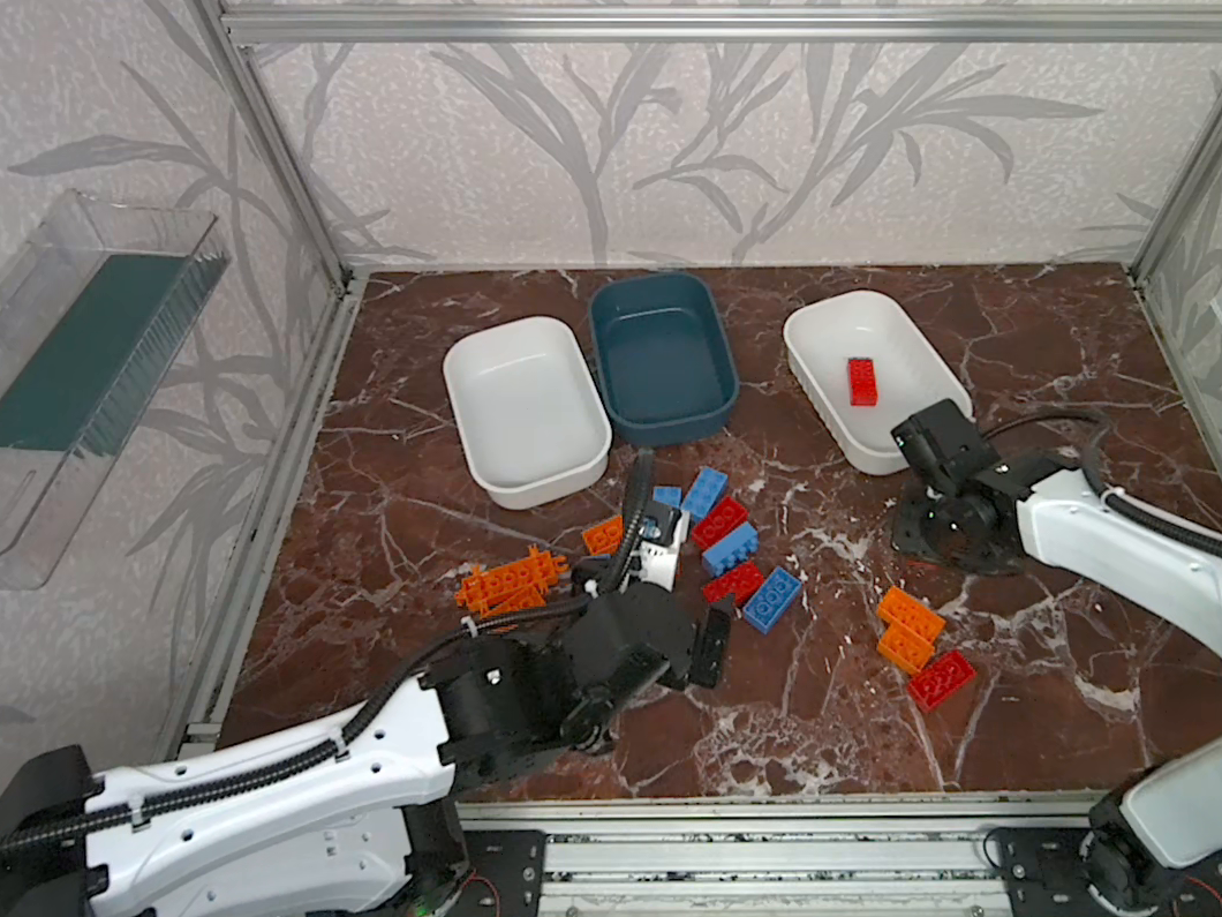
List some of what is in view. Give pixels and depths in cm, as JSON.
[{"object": "red brick", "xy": [729, 512], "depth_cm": 96.4}, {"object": "red brick", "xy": [930, 685], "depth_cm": 84.5}, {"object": "blue brick on side", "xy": [726, 553], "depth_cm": 92.5}, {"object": "teal plastic bin", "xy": [669, 358], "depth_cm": 109.9}]
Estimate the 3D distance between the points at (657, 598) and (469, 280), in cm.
75.9
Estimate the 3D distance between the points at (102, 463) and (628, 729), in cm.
51.5
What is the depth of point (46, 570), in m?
0.59
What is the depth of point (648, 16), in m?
0.96
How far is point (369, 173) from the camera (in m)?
1.14
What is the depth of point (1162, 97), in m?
1.06
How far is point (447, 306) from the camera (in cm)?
119.3
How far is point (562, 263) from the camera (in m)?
1.26
